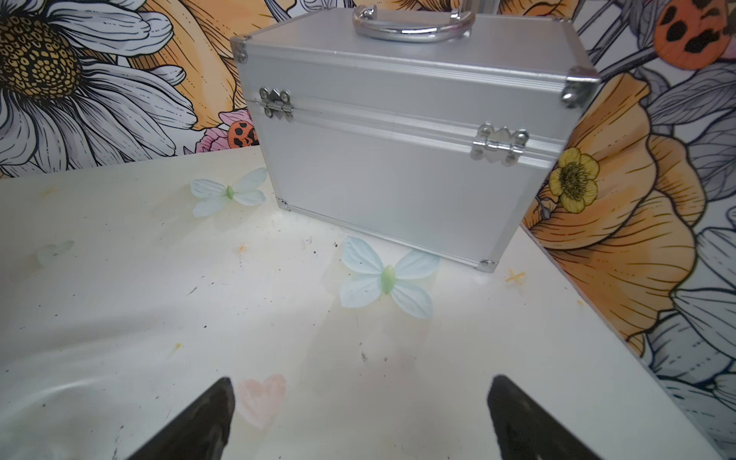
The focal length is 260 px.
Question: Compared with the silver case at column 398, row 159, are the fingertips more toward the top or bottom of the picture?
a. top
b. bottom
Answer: b

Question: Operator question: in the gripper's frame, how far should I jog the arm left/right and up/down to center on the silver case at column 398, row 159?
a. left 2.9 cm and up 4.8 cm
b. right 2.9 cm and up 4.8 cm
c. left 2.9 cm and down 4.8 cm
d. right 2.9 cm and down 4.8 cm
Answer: b

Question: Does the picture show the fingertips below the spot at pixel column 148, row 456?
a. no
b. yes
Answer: a

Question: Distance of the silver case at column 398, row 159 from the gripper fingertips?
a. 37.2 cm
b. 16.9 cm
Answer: b

